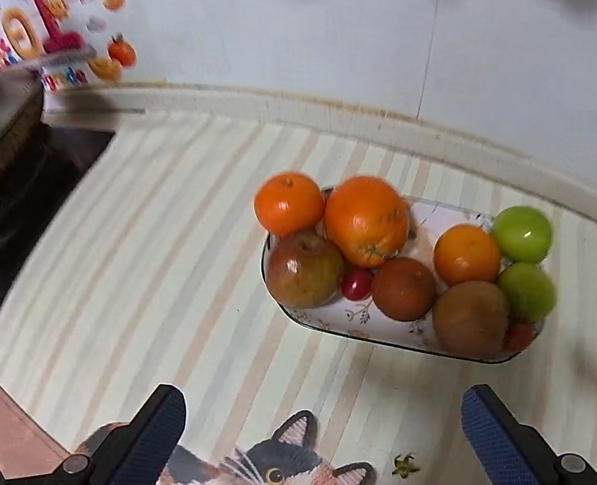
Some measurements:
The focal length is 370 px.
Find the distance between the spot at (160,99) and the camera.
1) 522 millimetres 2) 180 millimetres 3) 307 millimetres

1

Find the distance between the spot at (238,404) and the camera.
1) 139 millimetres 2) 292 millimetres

2

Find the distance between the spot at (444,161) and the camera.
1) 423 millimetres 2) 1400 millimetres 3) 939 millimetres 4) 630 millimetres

1

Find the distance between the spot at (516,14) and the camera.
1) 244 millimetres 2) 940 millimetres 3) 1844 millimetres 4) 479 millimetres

1

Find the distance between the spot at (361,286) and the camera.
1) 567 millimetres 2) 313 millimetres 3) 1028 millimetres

2

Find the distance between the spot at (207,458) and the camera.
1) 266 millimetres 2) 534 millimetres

1

